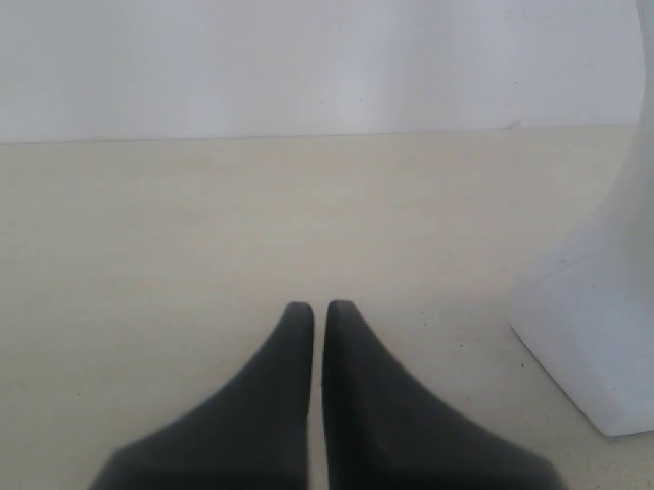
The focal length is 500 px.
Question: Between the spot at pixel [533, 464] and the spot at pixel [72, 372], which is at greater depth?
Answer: the spot at pixel [72, 372]

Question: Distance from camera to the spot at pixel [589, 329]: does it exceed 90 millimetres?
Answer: yes

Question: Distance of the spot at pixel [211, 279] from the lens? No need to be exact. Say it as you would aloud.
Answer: three hundred thirty millimetres

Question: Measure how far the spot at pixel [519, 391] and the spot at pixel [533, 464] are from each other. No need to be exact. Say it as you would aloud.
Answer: two hundred thirteen millimetres

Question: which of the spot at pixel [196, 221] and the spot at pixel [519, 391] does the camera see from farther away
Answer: the spot at pixel [196, 221]

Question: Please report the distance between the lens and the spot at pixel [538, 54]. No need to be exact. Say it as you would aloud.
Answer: five hundred six millimetres

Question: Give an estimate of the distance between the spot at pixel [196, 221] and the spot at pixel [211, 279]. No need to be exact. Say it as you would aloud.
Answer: seventy-eight millimetres

